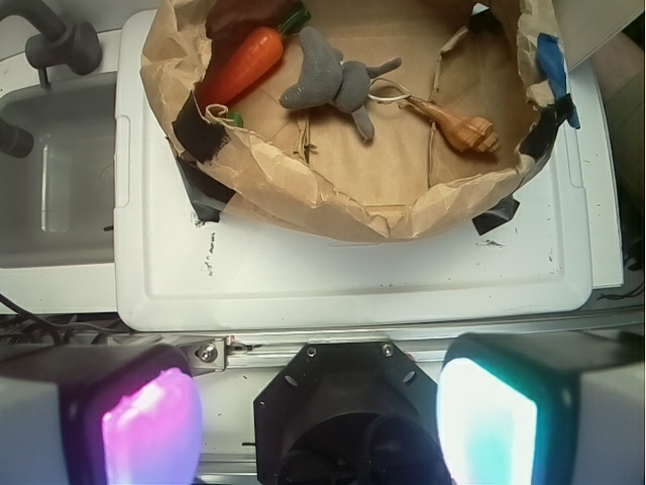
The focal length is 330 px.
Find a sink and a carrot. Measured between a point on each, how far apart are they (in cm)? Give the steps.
Sink: pixel (56, 192), depth ≈ 29.2 cm
Carrot: pixel (243, 62), depth ≈ 26.5 cm
Difference in the image plane ≈ 20.6 cm
Depth difference = 29.2 − 26.5 = 2.7 cm
Straight-line distance = √(difference in the image plane² + depth difference²) = √(20.6² + 2.7²) = 20.8 cm
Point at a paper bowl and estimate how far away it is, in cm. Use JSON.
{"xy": [333, 196], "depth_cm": 15.5}
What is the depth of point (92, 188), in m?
0.290
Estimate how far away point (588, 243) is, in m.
0.271
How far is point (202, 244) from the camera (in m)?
0.279
